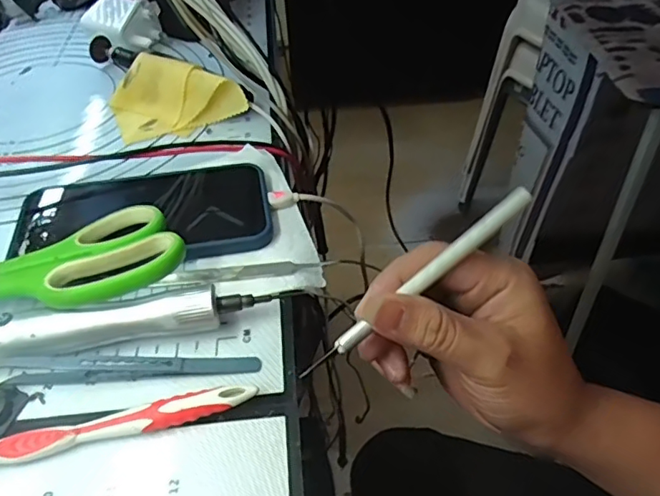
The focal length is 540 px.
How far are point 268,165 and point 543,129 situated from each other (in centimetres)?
56.3

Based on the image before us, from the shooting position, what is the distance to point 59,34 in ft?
1.724

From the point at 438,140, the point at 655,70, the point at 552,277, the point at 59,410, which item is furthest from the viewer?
the point at 438,140

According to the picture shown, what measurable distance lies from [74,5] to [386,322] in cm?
50.7

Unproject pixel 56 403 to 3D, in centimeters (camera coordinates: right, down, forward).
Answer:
(-12.8, 7.3, 25.4)

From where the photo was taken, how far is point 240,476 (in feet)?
0.743

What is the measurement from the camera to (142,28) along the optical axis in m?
0.484

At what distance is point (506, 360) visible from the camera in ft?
0.803

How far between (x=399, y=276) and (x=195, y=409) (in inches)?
4.34

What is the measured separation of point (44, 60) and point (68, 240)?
11.02 inches

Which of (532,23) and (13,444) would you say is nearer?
(13,444)

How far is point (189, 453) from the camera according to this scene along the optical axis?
233 mm

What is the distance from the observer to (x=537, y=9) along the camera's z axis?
1.037m

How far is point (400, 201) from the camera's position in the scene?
155.0 cm

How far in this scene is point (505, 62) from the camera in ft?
3.663

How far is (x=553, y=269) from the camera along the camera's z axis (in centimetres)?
121.4

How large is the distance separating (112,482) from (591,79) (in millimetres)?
659

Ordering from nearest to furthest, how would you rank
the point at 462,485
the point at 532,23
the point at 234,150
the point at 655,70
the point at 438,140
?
the point at 234,150
the point at 462,485
the point at 655,70
the point at 532,23
the point at 438,140

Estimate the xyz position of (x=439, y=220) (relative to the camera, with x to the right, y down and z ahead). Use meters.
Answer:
(0.281, -0.070, 1.386)

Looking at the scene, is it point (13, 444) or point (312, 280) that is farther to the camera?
point (312, 280)

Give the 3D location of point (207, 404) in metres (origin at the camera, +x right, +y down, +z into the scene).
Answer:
(-0.055, 0.070, 0.241)

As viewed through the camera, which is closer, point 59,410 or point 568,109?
point 59,410

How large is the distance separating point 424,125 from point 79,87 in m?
1.315
